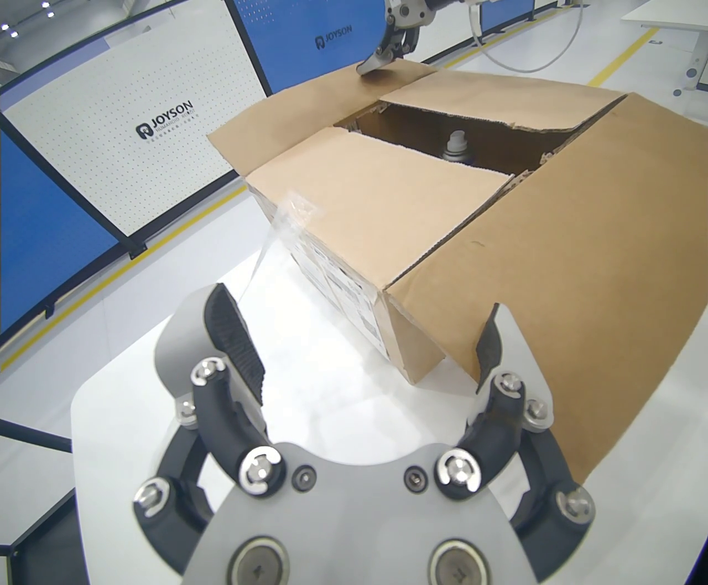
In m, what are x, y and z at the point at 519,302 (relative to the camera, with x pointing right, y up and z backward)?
(0.077, -0.005, -0.127)

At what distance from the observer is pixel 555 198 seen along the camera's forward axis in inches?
6.01

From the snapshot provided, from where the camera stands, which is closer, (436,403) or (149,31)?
(436,403)

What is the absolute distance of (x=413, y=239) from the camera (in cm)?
16.4

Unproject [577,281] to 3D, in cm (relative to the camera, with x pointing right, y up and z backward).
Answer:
(11.0, 0.6, -13.0)

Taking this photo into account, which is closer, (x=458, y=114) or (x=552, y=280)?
(x=552, y=280)

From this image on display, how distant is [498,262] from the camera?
0.458 feet

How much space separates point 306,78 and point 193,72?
911mm

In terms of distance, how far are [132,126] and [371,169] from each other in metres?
2.236

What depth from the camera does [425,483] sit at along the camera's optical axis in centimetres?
5.6

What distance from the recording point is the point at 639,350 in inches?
4.54

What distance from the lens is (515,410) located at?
2.95 inches

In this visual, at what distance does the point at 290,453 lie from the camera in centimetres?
6.3

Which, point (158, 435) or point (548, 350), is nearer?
point (548, 350)

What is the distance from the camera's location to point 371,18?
2.259 meters

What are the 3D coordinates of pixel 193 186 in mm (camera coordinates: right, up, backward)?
(-1294, 817, -1986)

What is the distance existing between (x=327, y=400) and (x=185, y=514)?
22.7 cm

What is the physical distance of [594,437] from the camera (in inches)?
4.12

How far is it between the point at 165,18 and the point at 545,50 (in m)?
3.554

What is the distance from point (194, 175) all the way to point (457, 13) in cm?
334.3

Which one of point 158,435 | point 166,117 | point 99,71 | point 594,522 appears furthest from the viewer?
point 166,117

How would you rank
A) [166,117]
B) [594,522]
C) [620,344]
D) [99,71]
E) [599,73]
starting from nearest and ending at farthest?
[620,344] < [594,522] < [99,71] < [166,117] < [599,73]

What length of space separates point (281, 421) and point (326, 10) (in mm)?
3006
